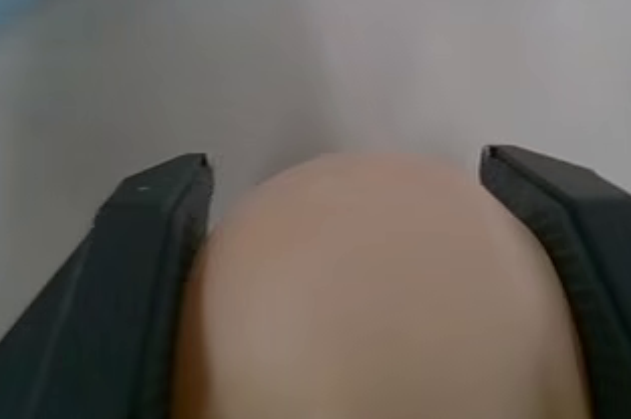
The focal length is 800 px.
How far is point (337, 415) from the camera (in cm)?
6.1
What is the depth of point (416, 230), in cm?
7.1
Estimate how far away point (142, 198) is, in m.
0.079
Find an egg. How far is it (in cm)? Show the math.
Position in the image: (371, 383)
Endpoints: (180, 378), (583, 378)
Apparent span = 583 - 180 = 403 px
Actual span ≈ 3.3 cm
Depth = focal length * actual span / apparent span = 800 * 3.3 / 403 = 6.6 cm
